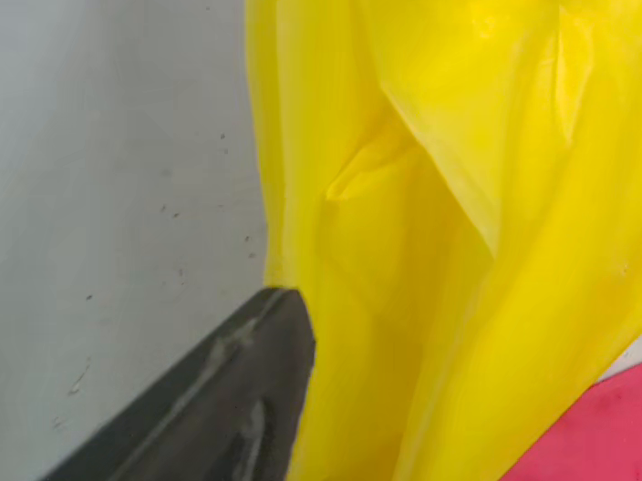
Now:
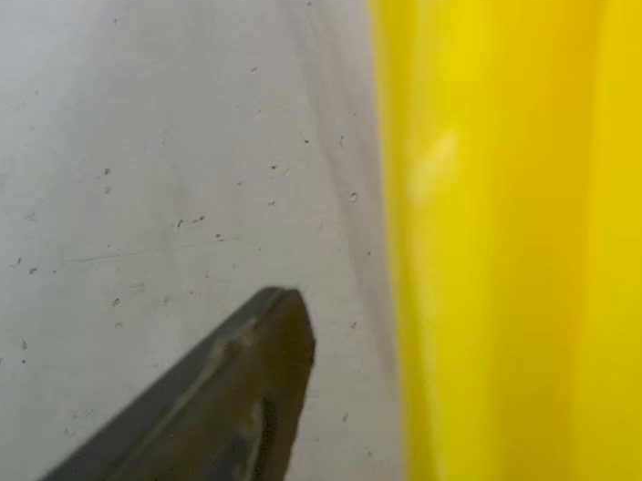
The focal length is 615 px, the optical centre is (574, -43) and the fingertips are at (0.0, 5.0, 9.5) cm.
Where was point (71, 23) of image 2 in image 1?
[169, 9]
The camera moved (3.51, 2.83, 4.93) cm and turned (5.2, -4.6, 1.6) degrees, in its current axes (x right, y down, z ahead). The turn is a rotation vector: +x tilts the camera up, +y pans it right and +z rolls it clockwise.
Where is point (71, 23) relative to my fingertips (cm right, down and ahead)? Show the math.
Same point in image 1: (169, 9)
Lens distortion: small
With the camera's turn undone = (169, 9) rotated by (-5.2, 4.6, -1.6) degrees = (234, 72)
Parallax in x = 234 − 71 = 163 px
Pixels from centre = 234 − 574 = -340 px
Depth = (focal length × move right − pixels from centre × move ahead) / parallax = (615 × 3.51 − (-340) × 4.93) / 163 = (2158.65 − (-1676.2)) / 163 = 3834.85 / 163 = 23.5 cm
Right of the camera ≈ -19.3 cm
Down from the camera ≈ 2.4 cm
From the fingertips = (right, down, depth) − fingertips = (-19.3, 2.4, 23.5) − (0.0, 5.0, 9.5) = (-19.3, -2.6, 14.0) cm
Between the fingers? no
